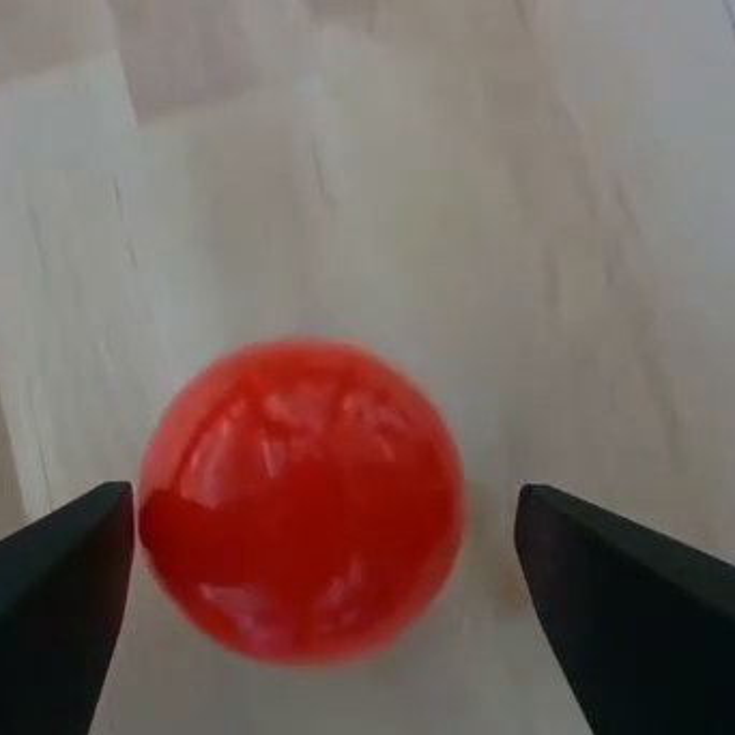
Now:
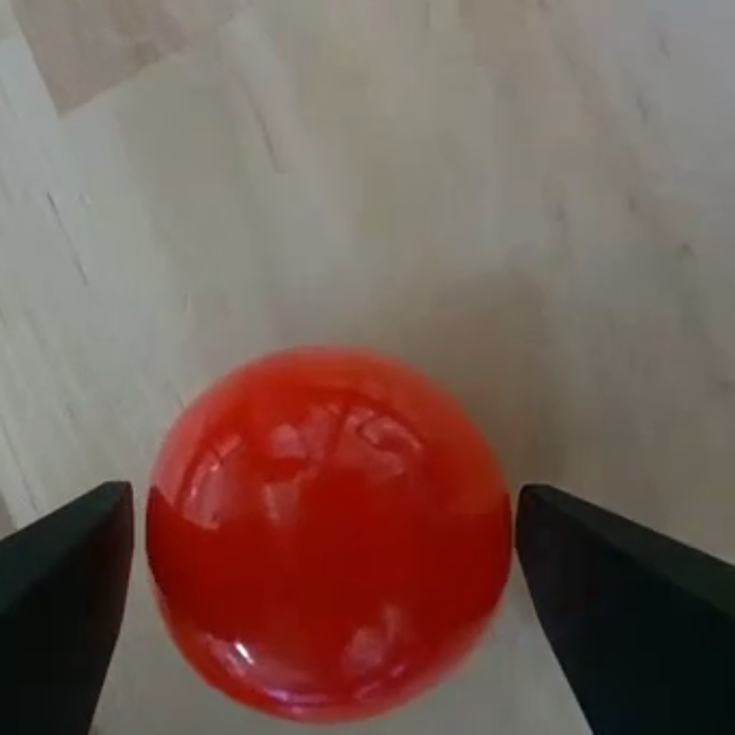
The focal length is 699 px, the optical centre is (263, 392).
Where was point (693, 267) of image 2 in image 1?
[652, 330]
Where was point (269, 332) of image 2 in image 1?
[296, 332]
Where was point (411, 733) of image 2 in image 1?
[375, 721]
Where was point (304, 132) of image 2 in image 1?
[350, 173]
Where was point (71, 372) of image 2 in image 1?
[105, 343]
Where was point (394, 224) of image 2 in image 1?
[416, 259]
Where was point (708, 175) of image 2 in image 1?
[668, 260]
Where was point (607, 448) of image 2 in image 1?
[574, 469]
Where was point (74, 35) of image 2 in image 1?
[164, 62]
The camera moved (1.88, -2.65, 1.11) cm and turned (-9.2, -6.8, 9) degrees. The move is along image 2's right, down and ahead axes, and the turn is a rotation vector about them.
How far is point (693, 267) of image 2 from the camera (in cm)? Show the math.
In image 1: (652, 330)
Lens distortion: small
Without the rotation = (652, 330) rotated by (9.2, 6.8, -9) degrees = (760, 130)
Parallax in y = 130 - 267 = -137 px
Pixels from centre = 130 - 392 = -262 px
Depth = (focal length * move down - pixels from centre * move ahead) / parallax = (699 * (-2.65) - (-262) * 1.11) / (-137) = (-1852.35 - (-290.82)) / (-137) = -1561.53 / (-137) = 11.4 cm
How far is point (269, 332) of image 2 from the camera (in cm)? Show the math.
In image 1: (296, 332)
Lens distortion: small
Without the rotation = (296, 332) rotated by (9.2, 6.8, -9) degrees = (363, 204)
Parallax in y = 204 - 332 = -128 px
Pixels from centre = 204 - 392 = -188 px
Depth = (focal length * move down - pixels from centre * move ahead) / parallax = (699 * (-2.65) - (-188) * 1.11) / (-128) = (-1852.35 - (-208.68)) / (-128) = -1643.67 / (-128) = 12.8 cm
